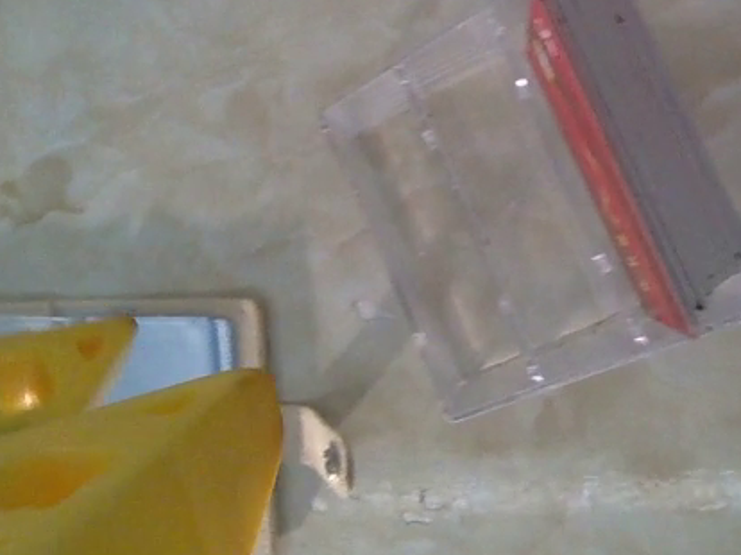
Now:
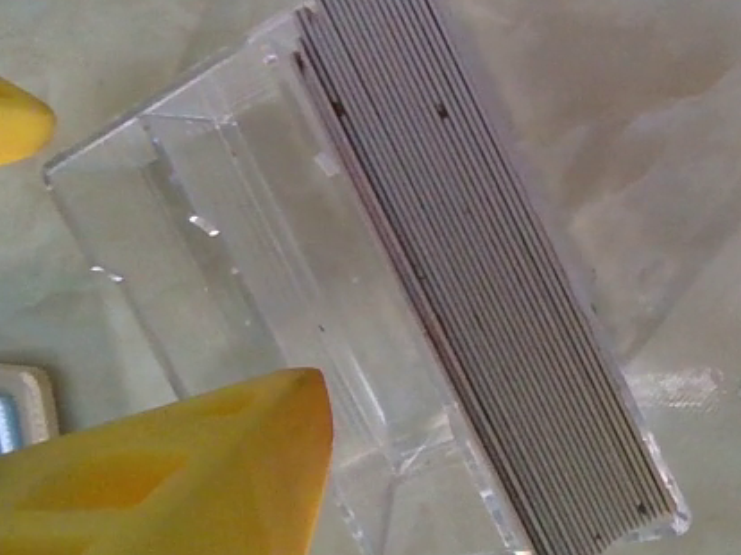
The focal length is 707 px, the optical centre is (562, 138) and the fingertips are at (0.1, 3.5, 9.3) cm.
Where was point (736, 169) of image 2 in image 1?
out of view
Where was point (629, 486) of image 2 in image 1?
[731, 240]
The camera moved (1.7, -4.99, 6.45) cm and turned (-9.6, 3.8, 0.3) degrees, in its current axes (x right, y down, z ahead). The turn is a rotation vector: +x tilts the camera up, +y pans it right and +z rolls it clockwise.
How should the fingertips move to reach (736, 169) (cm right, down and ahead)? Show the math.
Match in image 1: out of view, so can't triangulate
Depth by eye ≈ 16.3 cm
Right of the camera = (x - centre x) × depth / focal length = (736 - 562) × 16.3 / 707 = 4.0 cm
Down from the camera = (y - centre y) × depth / focal length = (169 - 138) × 16.3 / 707 = 0.7 cm
Offset = (right, down, depth) - fingertips = (4.0, 0.7, 16.3) - (0.1, 3.5, 9.3) = (3.9, -2.8, 7.0) cm
Would closing now pinch that exact spot? no
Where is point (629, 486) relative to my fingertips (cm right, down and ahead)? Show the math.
Match in image 1: (731, 240)
Lens distortion: small
With the camera's turn undone = (731, 240) rotated by (9.6, -3.8, -0.3) degrees = (681, 119)
Disparity in y = 119 - 486 = -367 px
Pixels from centre = 119 - 138 = -19 px
Depth = (focal length × move down - pixels from centre × move ahead) / disparity = (707 × (-4.99) - (-19) × 6.45) / (-367) = (-3527.93 - (-122.55)) / (-367) = -3405.38 / (-367) = 9.3 cm
Right of the camera = (x - centre x) × depth / focal length = (629 - 562) × 9.3 / 707 = 0.9 cm
Down from the camera = (y - centre y) × depth / focal length = (486 - 138) × 9.3 / 707 = 4.6 cm
Offset = (right, down, depth) - fingertips = (0.9, 4.6, 9.3) - (0.1, 3.5, 9.3) = (0.8, 1.1, 0.0) cm
Would closing now pinch that exact spot? yes
